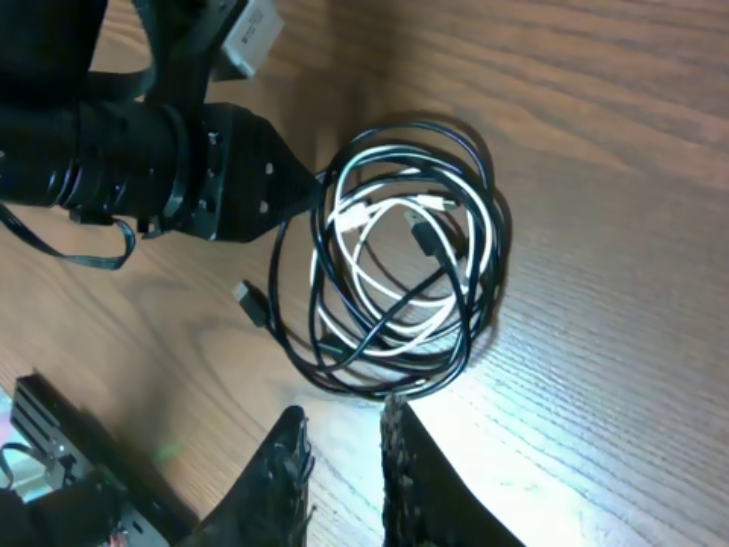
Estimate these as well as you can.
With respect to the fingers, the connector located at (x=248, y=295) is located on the left.
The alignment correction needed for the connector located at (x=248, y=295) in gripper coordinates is 6.7 centimeters to the left and 10.5 centimeters down.
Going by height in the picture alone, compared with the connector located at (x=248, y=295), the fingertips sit lower.
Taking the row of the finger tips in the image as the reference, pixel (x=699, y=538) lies below it.
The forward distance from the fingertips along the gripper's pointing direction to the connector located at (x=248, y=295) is 26.9 centimeters.
